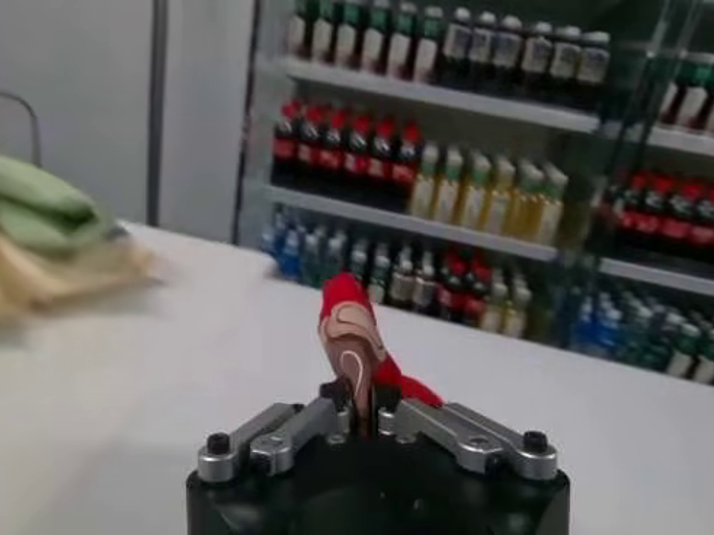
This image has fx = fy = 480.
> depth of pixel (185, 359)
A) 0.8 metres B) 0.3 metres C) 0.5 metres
C)
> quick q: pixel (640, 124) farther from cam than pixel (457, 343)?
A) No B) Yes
B)
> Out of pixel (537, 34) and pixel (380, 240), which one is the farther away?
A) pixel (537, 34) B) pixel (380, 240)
B)
